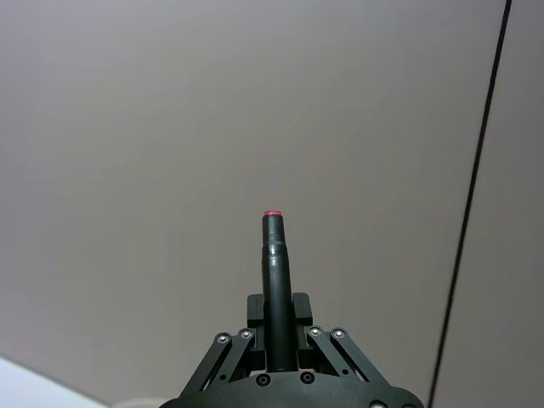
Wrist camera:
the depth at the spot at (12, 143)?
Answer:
Around 18.6 in.
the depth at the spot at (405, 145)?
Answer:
Around 11.9 in.
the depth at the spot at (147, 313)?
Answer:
Around 16.4 in.
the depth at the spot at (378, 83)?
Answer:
Around 12.0 in.
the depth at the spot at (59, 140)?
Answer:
Around 17.5 in.
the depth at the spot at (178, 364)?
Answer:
Around 15.9 in.
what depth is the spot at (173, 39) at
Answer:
Around 14.9 in.
